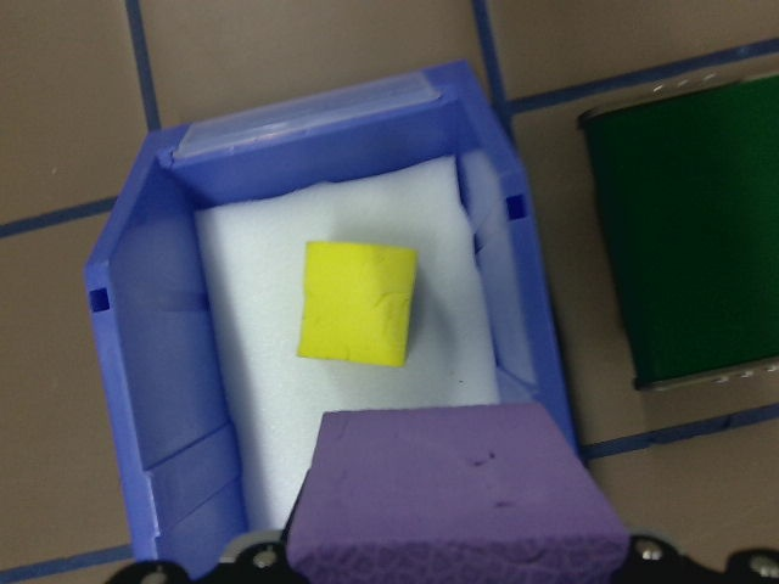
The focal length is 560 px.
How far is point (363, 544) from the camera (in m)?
0.109
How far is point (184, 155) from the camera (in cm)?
32.6
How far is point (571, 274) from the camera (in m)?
0.380
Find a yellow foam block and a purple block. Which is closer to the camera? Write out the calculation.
Yellow foam block: pixel (358, 282), depth ≈ 29.8 cm
Purple block: pixel (450, 495), depth ≈ 12.4 cm
Comparison: 12.4 < 29.8
Closer: purple block
